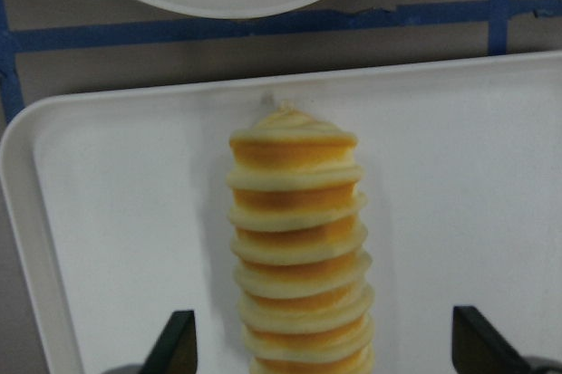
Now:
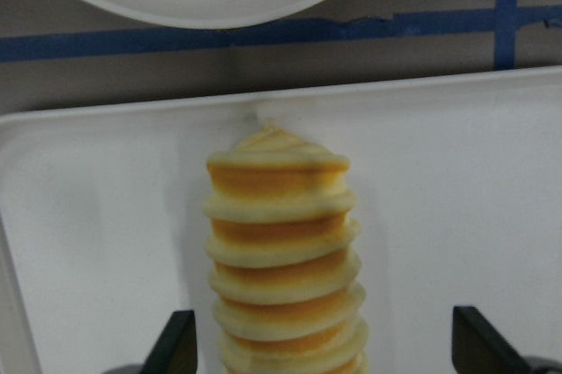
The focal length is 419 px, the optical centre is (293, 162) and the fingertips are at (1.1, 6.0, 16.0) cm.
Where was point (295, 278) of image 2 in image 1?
[309, 241]
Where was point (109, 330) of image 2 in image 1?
[138, 296]
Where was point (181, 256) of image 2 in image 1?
[204, 227]
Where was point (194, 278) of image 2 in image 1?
[216, 248]
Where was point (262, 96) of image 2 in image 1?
[278, 80]
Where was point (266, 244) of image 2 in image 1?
[282, 210]
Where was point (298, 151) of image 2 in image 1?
[311, 128]
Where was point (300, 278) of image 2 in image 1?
[314, 241]
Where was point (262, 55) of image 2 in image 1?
[278, 43]
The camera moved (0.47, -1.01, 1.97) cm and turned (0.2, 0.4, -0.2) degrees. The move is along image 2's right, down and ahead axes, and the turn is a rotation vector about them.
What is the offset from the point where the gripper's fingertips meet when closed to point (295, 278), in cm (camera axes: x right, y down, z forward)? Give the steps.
In image 1: (309, 241)
Lens distortion: small
Corrected for the turn = (309, 241) rotated by (-0.2, -0.4, 0.2) degrees = (306, 243)
Disparity in y = 243 - 278 = -35 px
Pixels from centre = 243 - 162 = 81 px
Depth = (focal length · move down - pixels from centre · move ahead) / disparity = (419 · (-1.01) - 81 · 1.97) / (-35) = (-423.19 - 159.57) / (-35) = -582.76 / (-35) = 16.7 cm
Right of the camera = (x - centre x) · depth / focal length = (295 - 293) · 16.7 / 419 = 0.1 cm
Down from the camera = (y - centre y) · depth / focal length = (278 - 162) · 16.7 / 419 = 4.6 cm
From the fingertips = (right, down, depth) - fingertips = (0.1, 4.6, 16.7) - (1.1, 6.0, 16.0) = (-1.0, -1.4, 0.7) cm
Is that point where the fingertips would close? maybe
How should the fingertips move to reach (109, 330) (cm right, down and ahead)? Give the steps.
In image 1: (138, 296)
Lens distortion: small
Corrected for the turn = (138, 296) rotated by (-0.2, -0.4, 0.2) degrees = (134, 297)
Disparity in y = 297 - 330 = -33 px
Pixels from centre = 297 - 162 = 135 px
Depth = (focal length · move down - pixels from centre · move ahead) / disparity = (419 · (-1.01) - 135 · 1.97) / (-33) = (-423.19 - 265.95) / (-33) = -689.14 / (-33) = 20.9 cm
Right of the camera = (x - centre x) · depth / focal length = (109 - 293) · 20.9 / 419 = -9.2 cm
Down from the camera = (y - centre y) · depth / focal length = (330 - 162) · 20.9 / 419 = 8.4 cm
From the fingertips = (right, down, depth) - fingertips = (-9.2, 8.4, 20.9) - (1.1, 6.0, 16.0) = (-10.3, 2.4, 4.9) cm
Is that point where the fingertips would close? no
